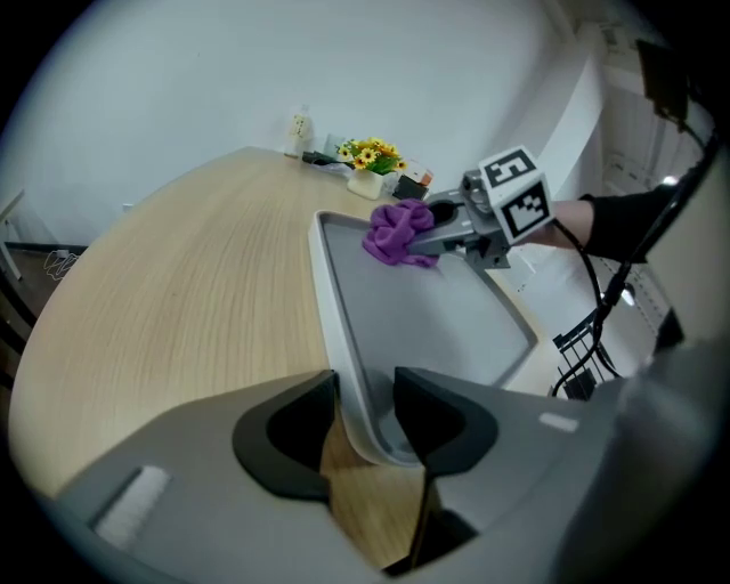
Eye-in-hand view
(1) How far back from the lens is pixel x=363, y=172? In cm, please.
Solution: 42.7 cm
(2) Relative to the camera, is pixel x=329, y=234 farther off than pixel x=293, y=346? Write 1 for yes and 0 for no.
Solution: 1
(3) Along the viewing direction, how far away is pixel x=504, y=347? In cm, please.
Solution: 20.2 cm
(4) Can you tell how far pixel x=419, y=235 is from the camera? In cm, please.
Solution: 21.1 cm
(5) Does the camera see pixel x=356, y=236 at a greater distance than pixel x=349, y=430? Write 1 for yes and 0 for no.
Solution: 1
